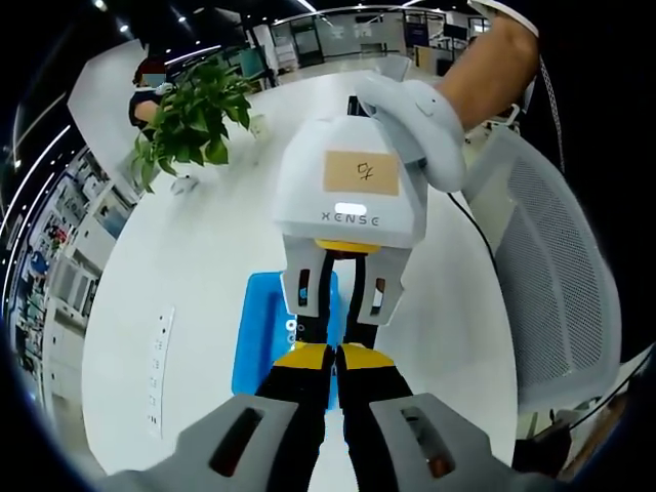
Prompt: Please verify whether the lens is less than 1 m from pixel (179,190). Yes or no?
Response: yes

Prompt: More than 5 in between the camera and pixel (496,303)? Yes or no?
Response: yes

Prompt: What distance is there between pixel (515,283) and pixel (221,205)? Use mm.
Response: 633 mm

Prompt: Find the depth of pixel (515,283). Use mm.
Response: 257 mm

